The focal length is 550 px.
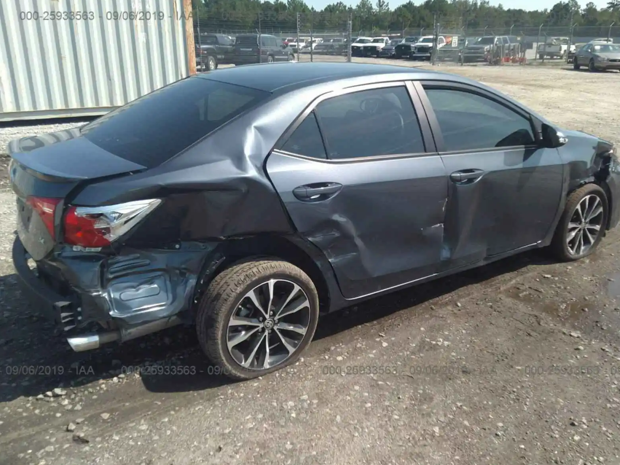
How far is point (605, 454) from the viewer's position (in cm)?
267

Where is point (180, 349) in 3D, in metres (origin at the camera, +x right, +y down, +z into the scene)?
(-0.81, 0.73, 3.47)

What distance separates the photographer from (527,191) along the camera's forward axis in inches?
162

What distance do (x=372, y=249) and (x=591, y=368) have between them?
1512 millimetres

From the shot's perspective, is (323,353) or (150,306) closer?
(150,306)

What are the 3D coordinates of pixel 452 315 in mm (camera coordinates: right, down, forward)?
(1016, 593, 3933)

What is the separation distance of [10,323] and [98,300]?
4.56ft

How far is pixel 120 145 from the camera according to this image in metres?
3.17

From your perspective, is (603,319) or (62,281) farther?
(603,319)

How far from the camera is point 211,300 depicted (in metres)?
2.93

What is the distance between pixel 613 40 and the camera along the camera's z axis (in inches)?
1372

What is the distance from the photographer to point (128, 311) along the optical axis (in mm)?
2768

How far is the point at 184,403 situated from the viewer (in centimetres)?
298

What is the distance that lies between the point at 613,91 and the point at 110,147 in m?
19.9

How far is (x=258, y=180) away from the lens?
2.96m

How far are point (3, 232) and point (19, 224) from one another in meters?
2.31

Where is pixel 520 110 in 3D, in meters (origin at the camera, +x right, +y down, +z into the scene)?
(1.62, -0.94, 4.21)

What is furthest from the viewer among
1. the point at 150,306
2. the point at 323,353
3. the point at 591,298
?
the point at 591,298

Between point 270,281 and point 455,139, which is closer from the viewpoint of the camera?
point 270,281

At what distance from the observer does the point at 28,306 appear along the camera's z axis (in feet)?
12.4

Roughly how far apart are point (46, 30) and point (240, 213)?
8379 millimetres

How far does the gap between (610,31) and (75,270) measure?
4102 centimetres

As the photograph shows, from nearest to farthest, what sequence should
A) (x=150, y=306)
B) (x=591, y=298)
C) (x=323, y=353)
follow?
(x=150, y=306)
(x=323, y=353)
(x=591, y=298)
